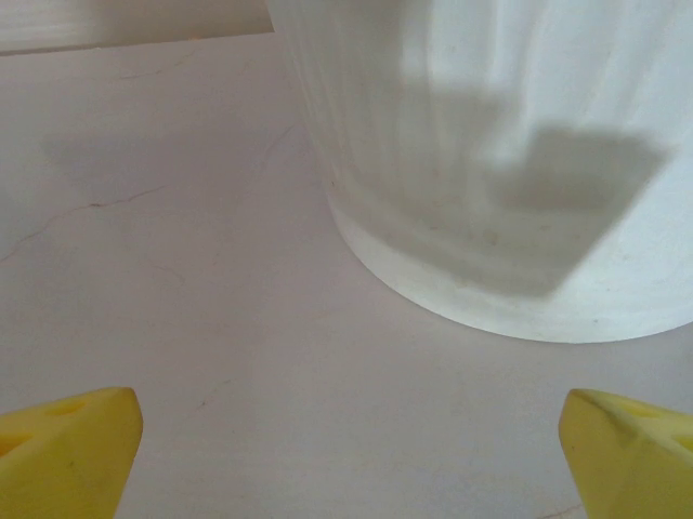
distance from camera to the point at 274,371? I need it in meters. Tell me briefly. The depth of the point at 274,371 is 0.177 meters.
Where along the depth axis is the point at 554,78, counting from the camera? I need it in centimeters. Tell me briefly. Looking through the camera, the point at 554,78 is about 8.4 centimeters away.
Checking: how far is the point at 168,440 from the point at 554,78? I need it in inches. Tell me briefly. The straight-line distance between the point at 168,440 and the point at 554,78 is 6.8 inches.
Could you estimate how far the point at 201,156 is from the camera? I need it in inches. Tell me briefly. The point at 201,156 is at a depth of 11.1 inches.
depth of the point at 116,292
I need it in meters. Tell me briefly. In this image, the depth of the point at 116,292 is roughly 0.215 meters.
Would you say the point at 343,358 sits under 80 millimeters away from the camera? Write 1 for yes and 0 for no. 0
